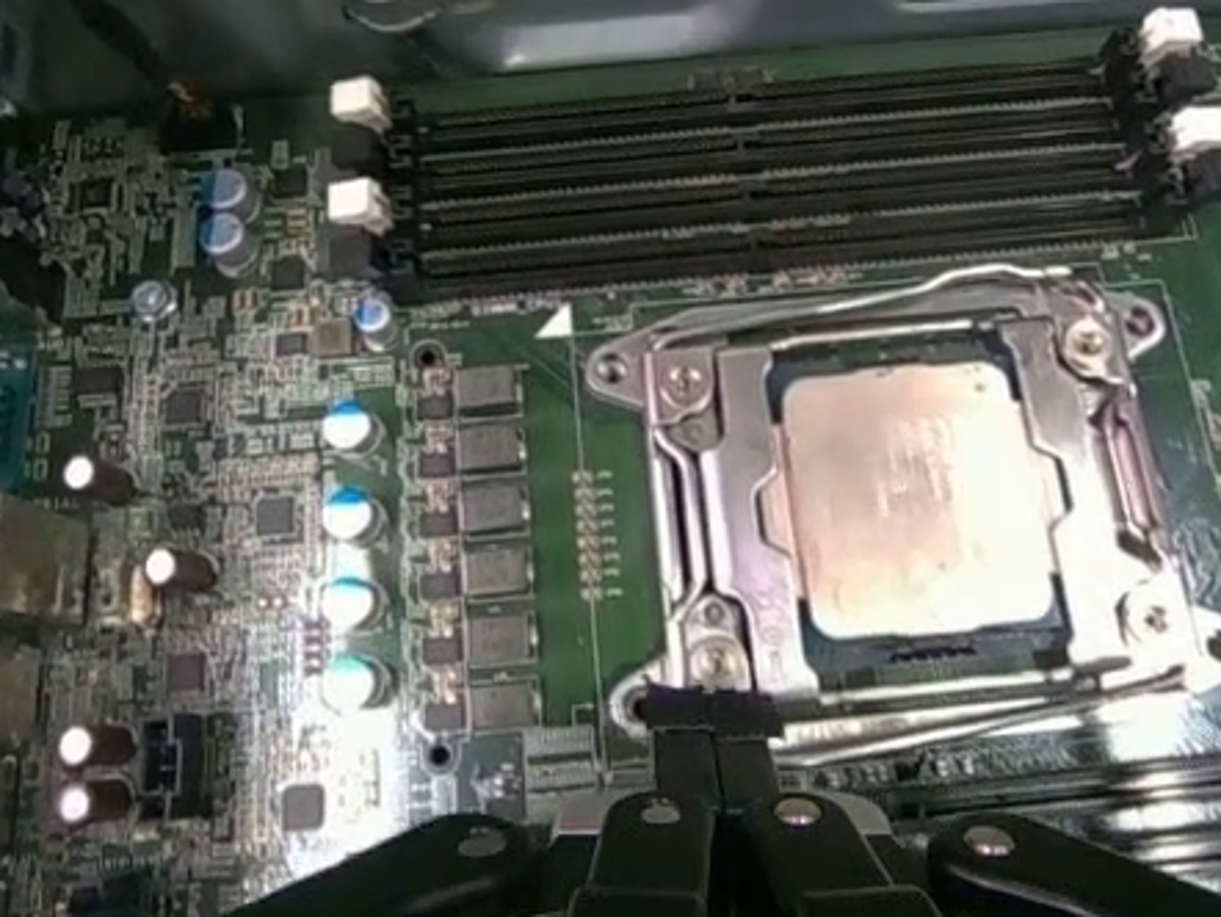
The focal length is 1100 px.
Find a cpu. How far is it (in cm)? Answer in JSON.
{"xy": [918, 487], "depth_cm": 18.0}
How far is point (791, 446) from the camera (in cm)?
18.3
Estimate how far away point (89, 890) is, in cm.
16.6
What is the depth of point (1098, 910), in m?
0.10
